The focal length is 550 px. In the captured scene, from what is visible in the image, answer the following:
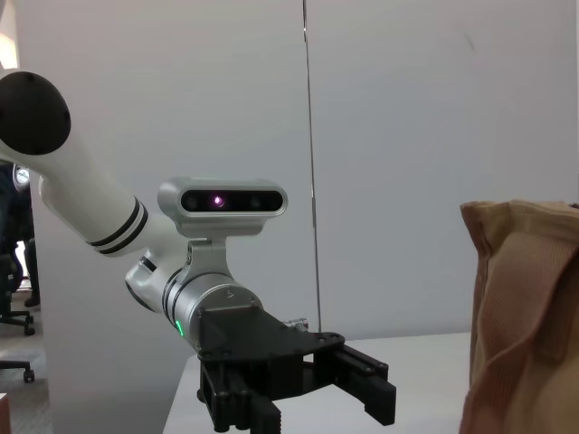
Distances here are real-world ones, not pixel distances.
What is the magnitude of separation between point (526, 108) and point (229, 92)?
42.6 centimetres

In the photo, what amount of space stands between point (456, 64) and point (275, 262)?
38.5 centimetres

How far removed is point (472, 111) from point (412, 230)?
7.49 inches

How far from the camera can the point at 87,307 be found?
80.0cm

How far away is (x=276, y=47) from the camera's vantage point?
77.1 cm

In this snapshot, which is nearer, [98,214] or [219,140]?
[98,214]

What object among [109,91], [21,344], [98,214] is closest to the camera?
[98,214]

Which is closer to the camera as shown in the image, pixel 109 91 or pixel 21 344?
pixel 109 91

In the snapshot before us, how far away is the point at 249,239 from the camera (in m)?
0.80

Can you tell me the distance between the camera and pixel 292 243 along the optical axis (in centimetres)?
80.2

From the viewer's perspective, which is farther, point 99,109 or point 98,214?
point 99,109

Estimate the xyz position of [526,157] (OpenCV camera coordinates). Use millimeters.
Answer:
(335, -88, 804)

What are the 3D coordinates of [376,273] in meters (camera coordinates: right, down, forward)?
(0.121, 0.082, 0.815)

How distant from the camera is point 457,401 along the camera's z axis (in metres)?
0.64

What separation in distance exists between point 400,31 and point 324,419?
0.53 m

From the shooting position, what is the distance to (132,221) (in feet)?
1.55

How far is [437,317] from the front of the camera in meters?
0.83

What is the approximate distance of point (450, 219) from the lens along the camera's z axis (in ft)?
2.66

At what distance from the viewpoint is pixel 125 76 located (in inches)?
30.11

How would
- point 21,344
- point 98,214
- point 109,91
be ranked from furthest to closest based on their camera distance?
1. point 21,344
2. point 109,91
3. point 98,214

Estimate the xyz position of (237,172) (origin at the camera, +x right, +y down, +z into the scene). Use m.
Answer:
(-0.084, -0.066, 0.788)

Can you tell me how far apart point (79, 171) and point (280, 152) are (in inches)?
15.40

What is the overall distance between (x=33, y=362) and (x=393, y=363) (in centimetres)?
218.5
